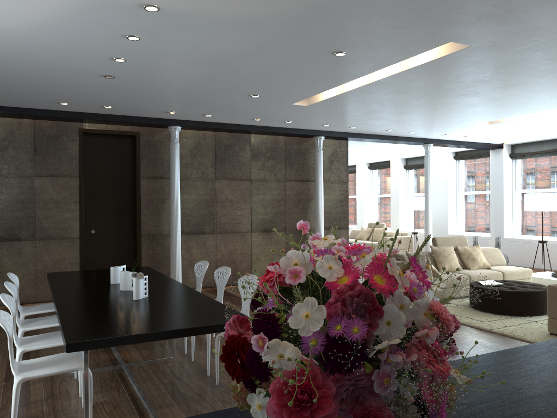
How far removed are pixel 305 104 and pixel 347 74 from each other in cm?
176

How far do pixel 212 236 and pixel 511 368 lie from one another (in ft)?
24.7

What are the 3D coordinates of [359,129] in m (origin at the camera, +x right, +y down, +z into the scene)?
(1.59, -1.56, 9.50)

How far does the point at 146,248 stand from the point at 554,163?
9.32m

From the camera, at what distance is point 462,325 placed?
6.02m

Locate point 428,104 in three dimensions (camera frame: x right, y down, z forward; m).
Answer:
(2.23, -1.55, 7.16)

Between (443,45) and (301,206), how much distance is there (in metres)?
5.38

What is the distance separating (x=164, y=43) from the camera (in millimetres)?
4390

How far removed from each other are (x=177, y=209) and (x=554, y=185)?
868cm

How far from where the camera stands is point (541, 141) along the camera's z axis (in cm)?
1140

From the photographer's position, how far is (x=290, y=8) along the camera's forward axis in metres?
3.63

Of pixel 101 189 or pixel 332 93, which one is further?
pixel 101 189

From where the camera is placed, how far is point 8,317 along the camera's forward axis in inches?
128

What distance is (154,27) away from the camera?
13.1 feet

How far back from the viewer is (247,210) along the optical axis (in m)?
9.29

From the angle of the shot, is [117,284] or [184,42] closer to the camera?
[184,42]

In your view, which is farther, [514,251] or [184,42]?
[514,251]

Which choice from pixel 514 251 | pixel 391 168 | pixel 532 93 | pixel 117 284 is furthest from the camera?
pixel 391 168

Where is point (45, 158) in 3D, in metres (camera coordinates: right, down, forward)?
(-3.71, -0.80, 7.68)

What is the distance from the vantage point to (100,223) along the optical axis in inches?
326

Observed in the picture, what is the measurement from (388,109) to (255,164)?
293 cm

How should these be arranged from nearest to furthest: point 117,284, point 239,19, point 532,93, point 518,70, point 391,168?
point 239,19, point 117,284, point 518,70, point 532,93, point 391,168

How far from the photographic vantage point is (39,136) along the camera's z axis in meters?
7.64
